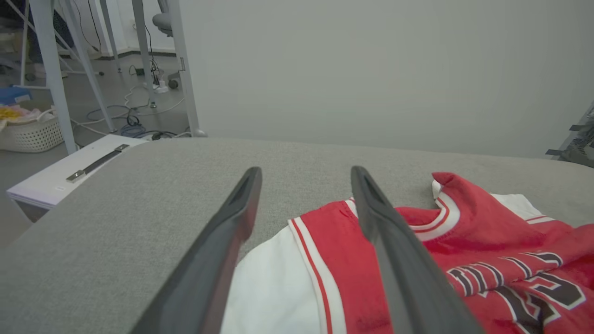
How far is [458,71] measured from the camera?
1.906 feet

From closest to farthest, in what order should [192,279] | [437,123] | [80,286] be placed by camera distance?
[192,279] → [80,286] → [437,123]

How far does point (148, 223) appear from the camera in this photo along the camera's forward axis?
0.258 m

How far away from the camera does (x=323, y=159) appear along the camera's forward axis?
391mm

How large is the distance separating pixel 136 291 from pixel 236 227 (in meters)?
0.197

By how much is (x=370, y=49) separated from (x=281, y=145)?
352 mm

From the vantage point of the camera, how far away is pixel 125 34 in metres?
2.440

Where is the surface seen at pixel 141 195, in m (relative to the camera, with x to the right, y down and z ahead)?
(-0.207, 0.047, 0.298)

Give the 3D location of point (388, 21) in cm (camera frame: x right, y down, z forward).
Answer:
(21.5, -32.5, 52.5)

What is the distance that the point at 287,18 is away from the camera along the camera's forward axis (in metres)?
0.528

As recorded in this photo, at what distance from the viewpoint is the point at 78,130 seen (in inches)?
44.59

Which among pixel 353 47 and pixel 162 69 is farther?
pixel 162 69

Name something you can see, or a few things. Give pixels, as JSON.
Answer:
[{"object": "white basket", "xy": [30, 135]}]

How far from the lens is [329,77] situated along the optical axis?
603mm

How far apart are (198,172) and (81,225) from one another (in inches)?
5.81

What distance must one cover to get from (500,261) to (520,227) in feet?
0.262

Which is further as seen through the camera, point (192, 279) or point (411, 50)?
point (411, 50)

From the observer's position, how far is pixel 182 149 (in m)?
0.404
